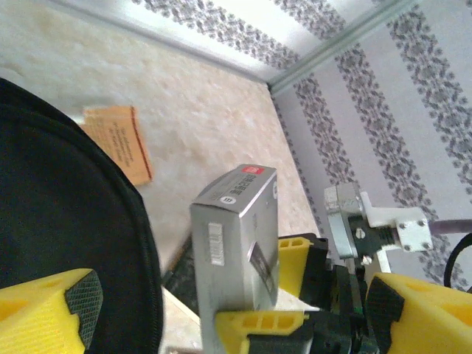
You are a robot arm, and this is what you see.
- the silver marker box at x=236, y=243 less than 5 cm from the end effector fingertips
Answer yes or no.
- no
